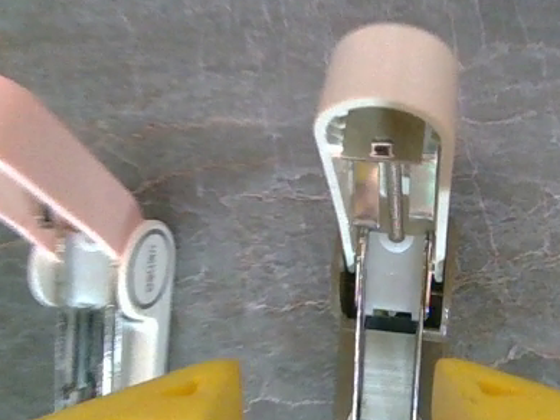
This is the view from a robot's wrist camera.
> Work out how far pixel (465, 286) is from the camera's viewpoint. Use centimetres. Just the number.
14.3
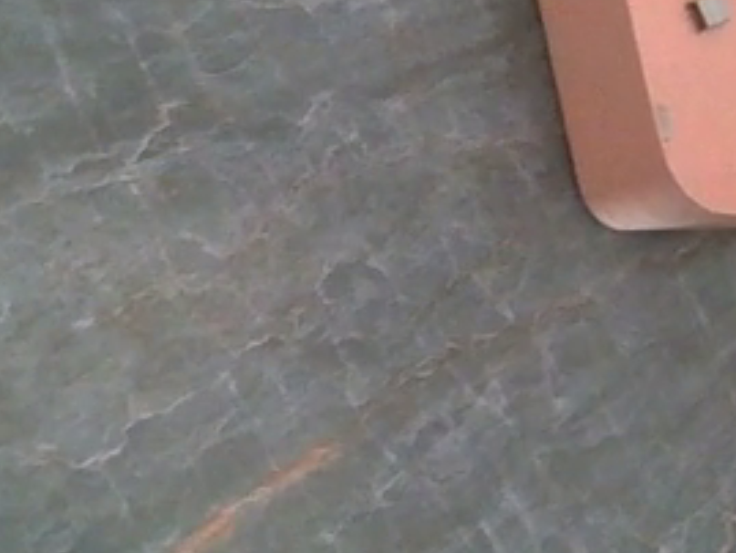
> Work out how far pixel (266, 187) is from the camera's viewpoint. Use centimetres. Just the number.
28.9
